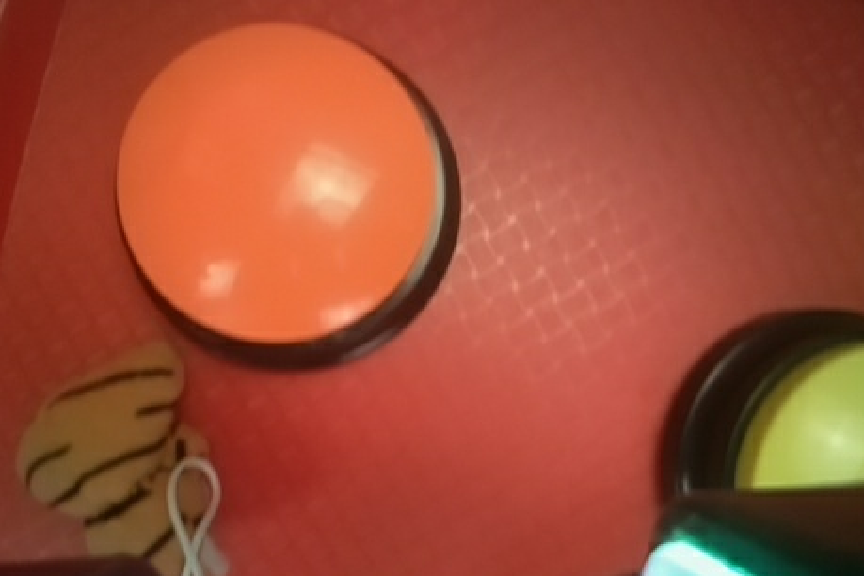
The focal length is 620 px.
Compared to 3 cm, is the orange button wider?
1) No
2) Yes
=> 2
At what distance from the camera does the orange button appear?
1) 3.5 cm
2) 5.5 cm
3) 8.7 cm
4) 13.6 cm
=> 4
